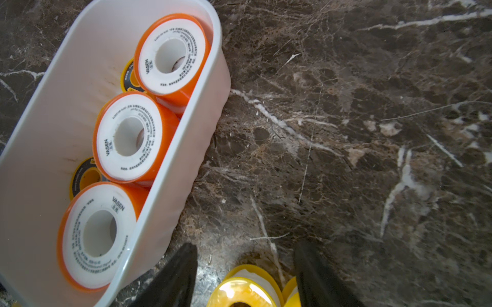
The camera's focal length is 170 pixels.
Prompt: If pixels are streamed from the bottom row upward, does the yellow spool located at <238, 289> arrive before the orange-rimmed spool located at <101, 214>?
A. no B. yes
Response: B. yes

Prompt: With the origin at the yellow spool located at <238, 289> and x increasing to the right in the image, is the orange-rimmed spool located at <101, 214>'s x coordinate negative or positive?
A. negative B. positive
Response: A. negative

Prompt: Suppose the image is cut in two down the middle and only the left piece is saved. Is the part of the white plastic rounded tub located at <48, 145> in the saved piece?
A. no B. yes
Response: B. yes

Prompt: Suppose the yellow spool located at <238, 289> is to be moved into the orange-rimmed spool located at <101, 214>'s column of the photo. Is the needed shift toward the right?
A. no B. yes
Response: A. no

